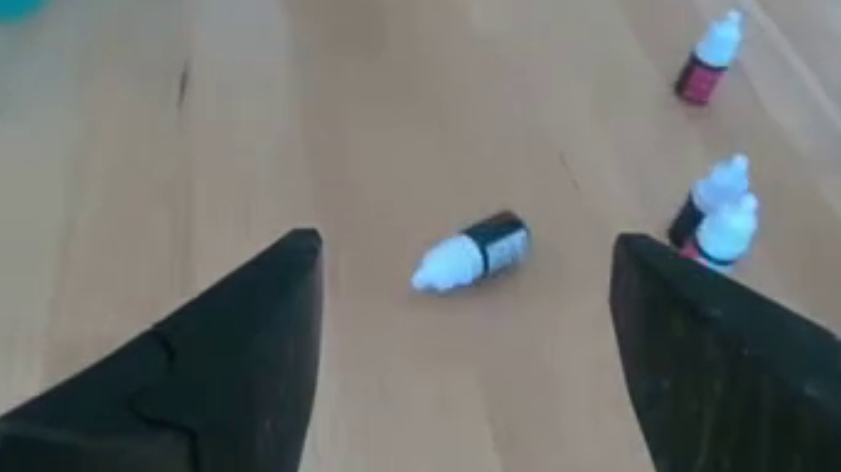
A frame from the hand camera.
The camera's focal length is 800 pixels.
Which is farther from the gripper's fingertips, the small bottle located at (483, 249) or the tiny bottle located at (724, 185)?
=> the tiny bottle
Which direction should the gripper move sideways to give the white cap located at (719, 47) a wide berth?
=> left
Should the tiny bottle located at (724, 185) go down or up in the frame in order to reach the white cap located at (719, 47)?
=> up
